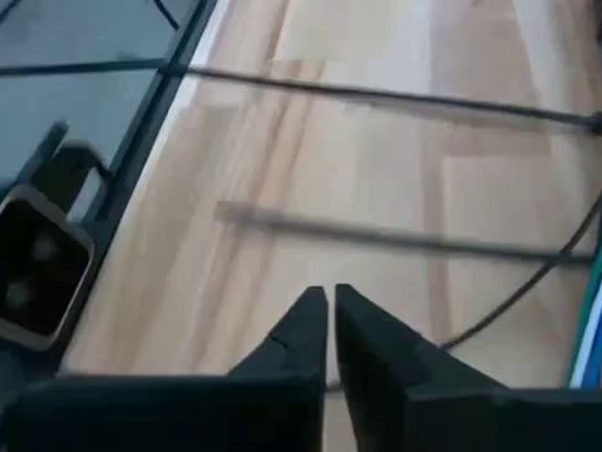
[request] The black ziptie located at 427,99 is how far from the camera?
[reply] 196 millimeters
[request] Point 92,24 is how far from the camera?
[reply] 1905 millimeters
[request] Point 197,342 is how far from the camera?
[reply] 148 millimeters
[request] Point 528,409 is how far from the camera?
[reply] 35 millimeters
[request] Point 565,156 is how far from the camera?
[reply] 166 millimeters
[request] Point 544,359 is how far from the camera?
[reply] 126 millimeters
